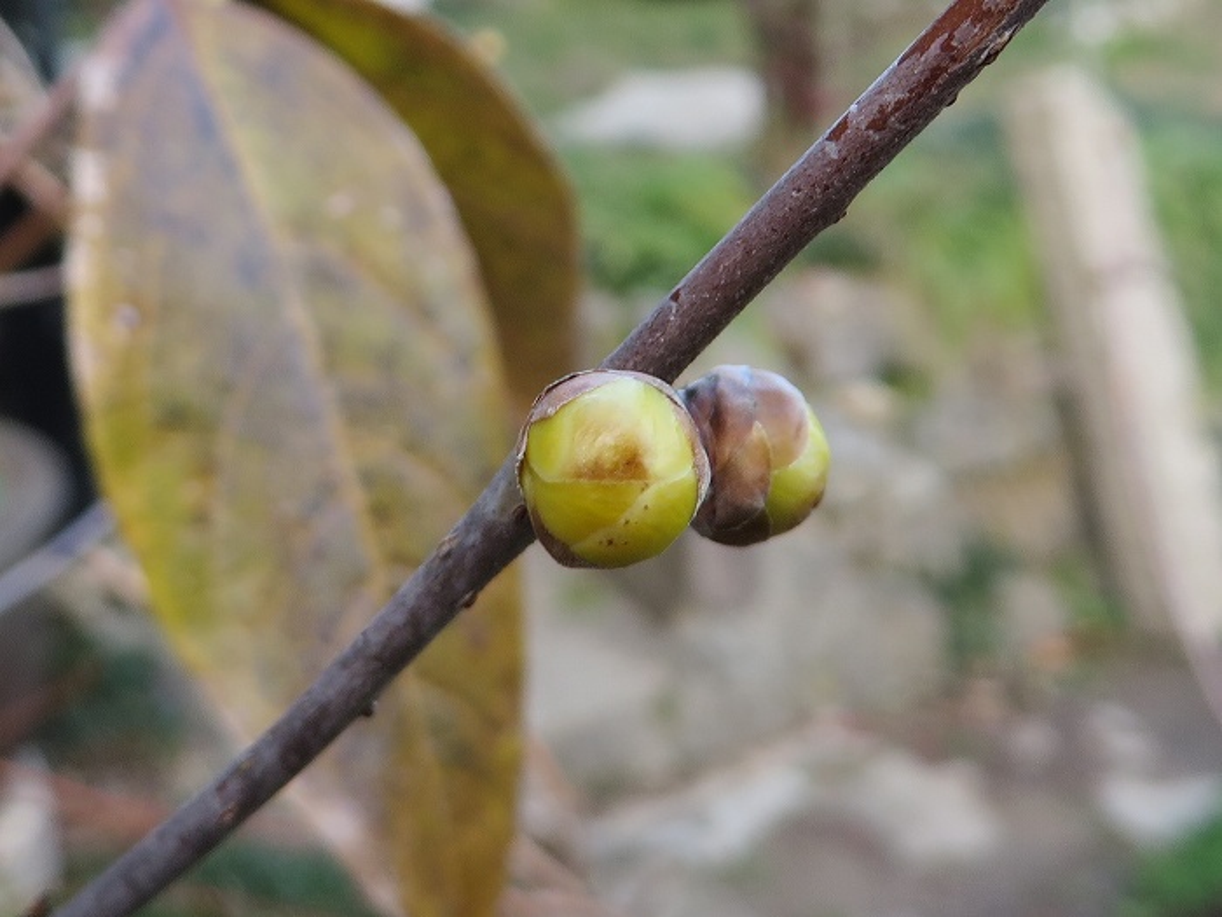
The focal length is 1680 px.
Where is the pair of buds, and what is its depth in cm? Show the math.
Position in the image: (667, 461)
Opposite edges: (517, 475), (824, 448)
Span in the image = √((824 − 517)² + (475 − 448)²) = 308 px
Physical span ≈ 1.1 cm
Distance from the camera = focal length × physical span ÷ span in the image = 1680 × 1.1 ÷ 308 = 6.0 cm
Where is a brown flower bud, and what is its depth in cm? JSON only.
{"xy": [756, 455], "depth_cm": 6.0}
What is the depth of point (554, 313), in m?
0.07
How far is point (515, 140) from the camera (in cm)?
7.3
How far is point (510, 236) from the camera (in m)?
0.07
